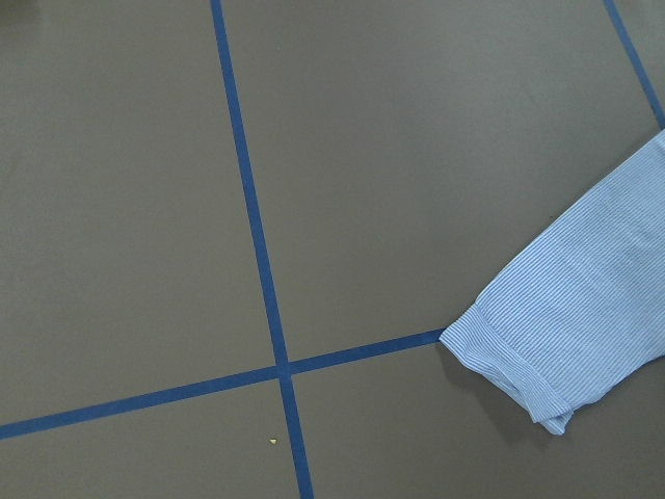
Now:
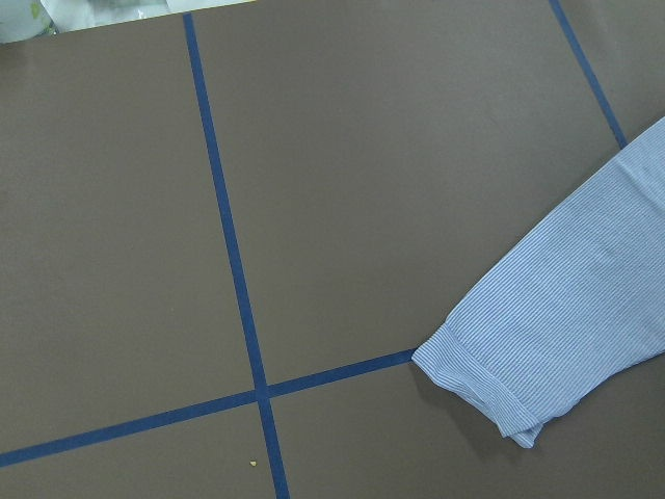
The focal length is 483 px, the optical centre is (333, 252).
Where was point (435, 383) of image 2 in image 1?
[464, 364]
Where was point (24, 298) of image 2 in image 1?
[37, 264]
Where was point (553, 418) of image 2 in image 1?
[584, 405]
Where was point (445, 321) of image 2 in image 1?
[474, 302]
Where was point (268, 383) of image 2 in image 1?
[290, 359]
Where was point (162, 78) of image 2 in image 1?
[184, 39]
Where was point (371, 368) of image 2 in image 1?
[396, 348]
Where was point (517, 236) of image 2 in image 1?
[552, 216]
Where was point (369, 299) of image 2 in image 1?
[396, 277]
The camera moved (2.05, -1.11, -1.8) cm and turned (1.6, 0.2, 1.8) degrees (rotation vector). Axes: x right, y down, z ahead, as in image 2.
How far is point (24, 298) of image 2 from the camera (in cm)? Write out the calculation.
Match in image 1: (37, 264)
Lens distortion: small
With the camera's turn undone = (37, 264) rotated by (-1.6, -0.2, -1.8) degrees = (35, 287)
Disparity in x = 35 − 24 = 11 px
Pixels from centre = 35 − 333 = -298 px
Depth = (focal length × move right − pixels from centre × move ahead) ÷ disparity = (483 × 2.05 − (-298) × (-1.8)) ÷ 11 = (990.15 − 536.4) ÷ 11 = 453.75 ÷ 11 = 41.2 cm
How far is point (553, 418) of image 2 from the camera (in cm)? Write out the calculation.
Match in image 1: (584, 405)
Lens distortion: small
With the camera's turn undone = (584, 405) rotated by (-1.6, -0.2, -1.8) degrees = (589, 412)
Disparity in x = 589 − 553 = 36 px
Pixels from centre = 589 − 333 = 256 px
Depth = (focal length × move right − pixels from centre × move ahead) ÷ disparity = (483 × 2.05 − 256 × (-1.8)) ÷ 36 = (990.15 − (-460.8)) ÷ 36 = 1450.95 ÷ 36 = 40.3 cm
